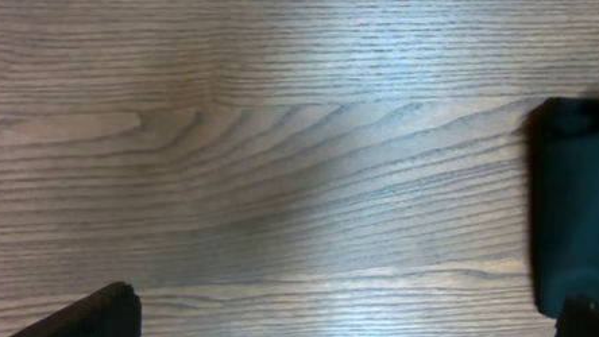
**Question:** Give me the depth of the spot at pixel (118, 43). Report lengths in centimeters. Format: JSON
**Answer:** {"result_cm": 29}

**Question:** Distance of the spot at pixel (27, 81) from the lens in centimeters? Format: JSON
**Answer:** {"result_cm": 29}

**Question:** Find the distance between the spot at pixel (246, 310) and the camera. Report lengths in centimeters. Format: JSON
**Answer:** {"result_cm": 32}

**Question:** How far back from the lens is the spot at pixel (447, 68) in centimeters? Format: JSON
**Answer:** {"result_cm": 29}

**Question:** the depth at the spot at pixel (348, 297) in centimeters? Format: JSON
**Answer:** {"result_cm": 32}

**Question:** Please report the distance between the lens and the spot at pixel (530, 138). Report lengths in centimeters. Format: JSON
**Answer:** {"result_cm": 30}

